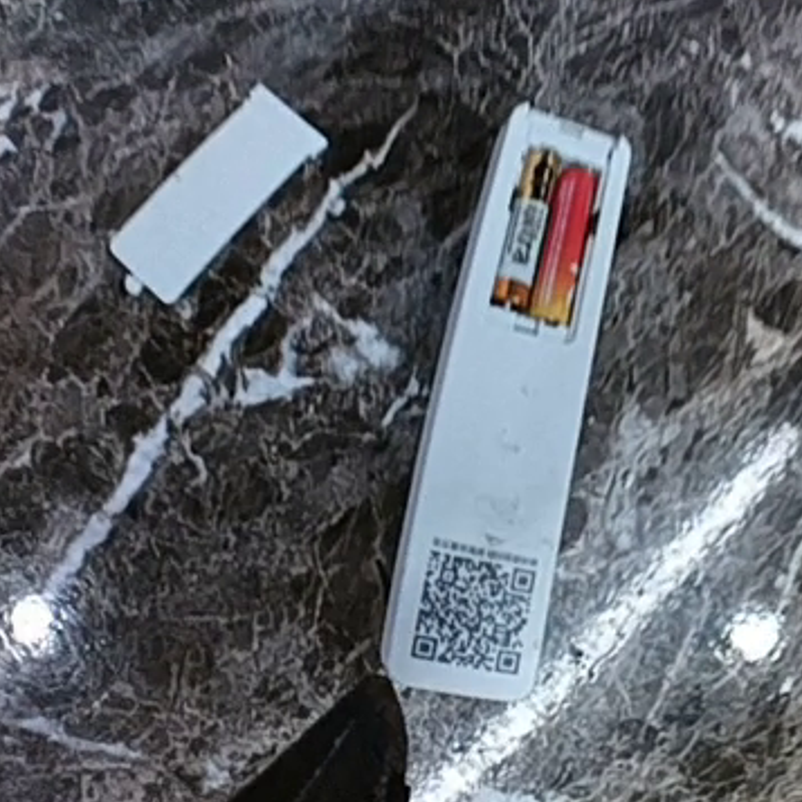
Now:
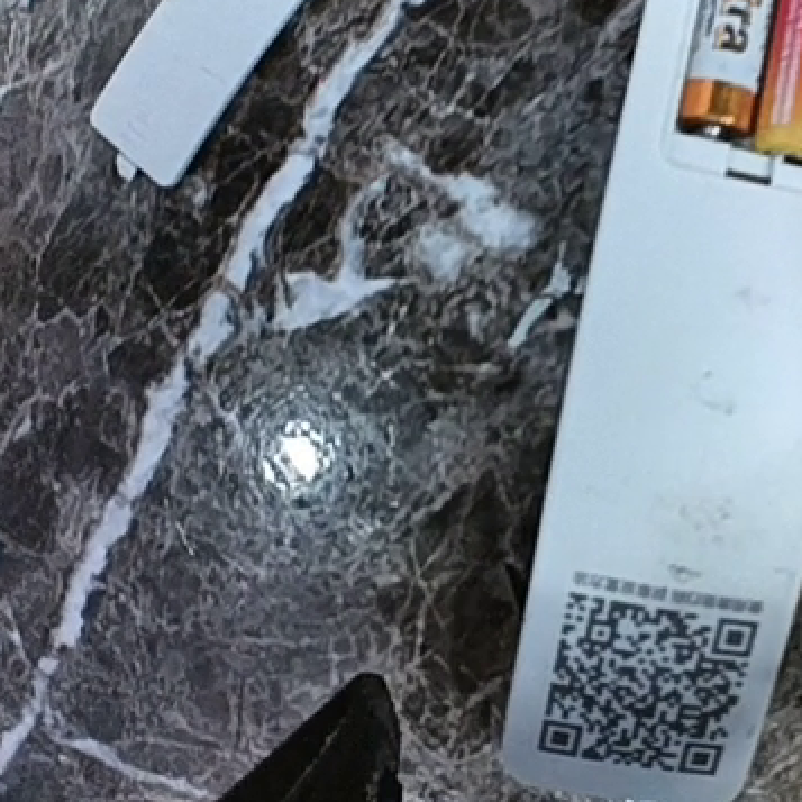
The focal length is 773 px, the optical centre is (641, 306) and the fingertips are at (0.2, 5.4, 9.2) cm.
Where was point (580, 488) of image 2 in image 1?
[436, 490]
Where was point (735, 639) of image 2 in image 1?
[523, 581]
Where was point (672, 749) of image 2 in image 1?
[491, 654]
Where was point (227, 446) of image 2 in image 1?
[193, 479]
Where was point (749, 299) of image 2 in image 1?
[526, 393]
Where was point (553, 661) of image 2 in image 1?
[420, 594]
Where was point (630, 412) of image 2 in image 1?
[464, 448]
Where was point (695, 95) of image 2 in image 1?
[499, 286]
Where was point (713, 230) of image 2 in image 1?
[507, 356]
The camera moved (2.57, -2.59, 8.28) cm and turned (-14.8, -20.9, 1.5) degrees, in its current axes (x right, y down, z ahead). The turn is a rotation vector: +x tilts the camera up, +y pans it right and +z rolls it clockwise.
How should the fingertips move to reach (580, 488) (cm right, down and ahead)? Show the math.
In image 1: (436, 490)
Lens distortion: small
Corrected for the turn = (436, 490) rotated by (14.8, 20.9, -1.5) degrees = (728, 284)
Parallax in y = 284 - 488 = -204 px
Pixels from centre = 284 - 306 = -22 px
Depth = (focal length × move down - pixels from centre × move ahead) / parallax = (773 × (-2.59) - (-22) × 8.28) / (-204) = (-2002.07 - (-182.16)) / (-204) = -1819.91 / (-204) = 8.9 cm
Right of the camera = (x - centre x) × depth / focal length = (580 - 641) × 8.9 / 773 = -0.7 cm
Down from the camera = (y - centre y) × depth / focal length = (488 - 306) × 8.9 / 773 = 2.1 cm
From the fingertips = (right, down, depth) - fingertips = (-0.7, 2.1, 8.9) - (0.2, 5.4, 9.2) = (-0.9, -3.3, -0.3) cm
Is that point where the fingertips would close? no
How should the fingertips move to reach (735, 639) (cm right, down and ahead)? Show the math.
In image 1: (523, 581)
Lens distortion: large, but it has little effect on this depth
Corrected for the turn = (523, 581) rotated by (14.8, 20.9, -1.5) degrees = (813, 370)
Parallax in y = 370 - 639 = -269 px
Pixels from centre = 370 - 306 = 64 px
Depth = (focal length × move down - pixels from centre × move ahead) / parallax = (773 × (-2.59) - 64 × 8.28) / (-269) = (-2002.07 - 529.92) / (-269) = -2531.99 / (-269) = 9.4 cm
Right of the camera ≈ 1.2 cm
Down from the camera ≈ 4.3 cm
From the fingertips = (right, down, depth) - fingertips = (1.2, 4.3, 9.4) - (0.2, 5.4, 9.2) = (1.0, -1.1, 0.2) cm
Is that point where the fingertips would close? maybe
